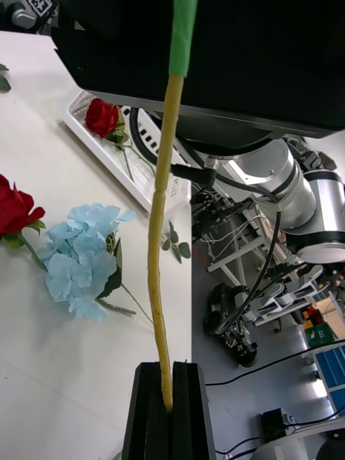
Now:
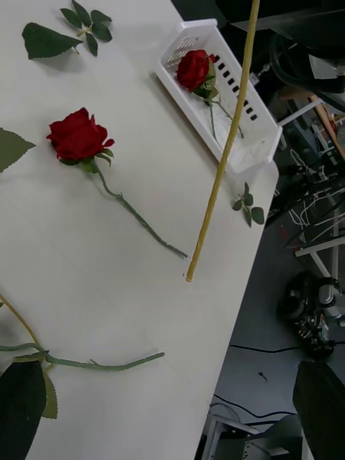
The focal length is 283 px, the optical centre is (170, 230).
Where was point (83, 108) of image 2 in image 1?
[2, 176]
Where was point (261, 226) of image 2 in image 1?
[189, 259]
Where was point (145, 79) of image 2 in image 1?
[54, 128]
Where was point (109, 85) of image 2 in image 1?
[18, 141]
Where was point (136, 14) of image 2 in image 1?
[32, 60]
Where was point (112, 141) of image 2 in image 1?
[41, 209]
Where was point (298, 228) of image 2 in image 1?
[206, 246]
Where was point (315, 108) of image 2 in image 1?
hidden
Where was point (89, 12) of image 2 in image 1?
out of view
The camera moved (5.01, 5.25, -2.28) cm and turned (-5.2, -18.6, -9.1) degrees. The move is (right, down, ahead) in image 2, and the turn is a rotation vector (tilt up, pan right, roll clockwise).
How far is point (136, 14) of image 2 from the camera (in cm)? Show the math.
In image 1: (32, 60)
Lens distortion: too large to triangulate
Estimated depth ≈ 70.9 cm
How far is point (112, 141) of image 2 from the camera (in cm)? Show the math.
In image 1: (41, 209)
Lens distortion: small
Corrected for the turn = (41, 209) rotated by (5.2, 18.6, 9.1) degrees = (146, 174)
Parallax in x = 146 − 112 = 34 px
Pixels from centre = 146 − 170 = -24 px
Depth = (focal length × move right − pixels from centre × move ahead) ÷ parallax = (283 × 5.01 − (-24) × (-2.28)) ÷ 34 = (1417.83 − 54.72) ÷ 34 = 1363.11 ÷ 34 = 40.1 cm
